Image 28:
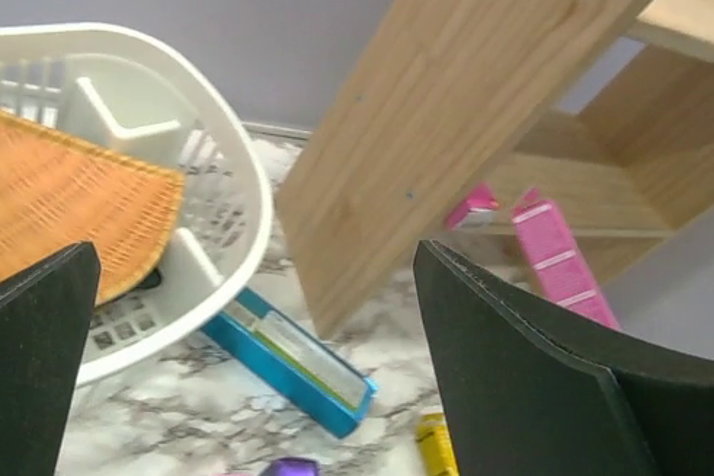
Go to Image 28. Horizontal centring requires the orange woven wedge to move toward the right.
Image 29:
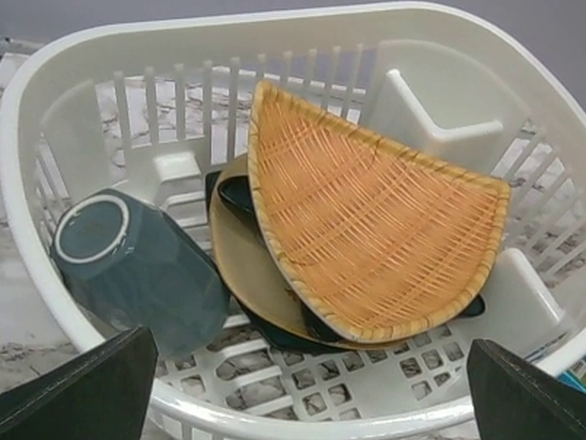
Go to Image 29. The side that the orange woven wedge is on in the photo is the right.
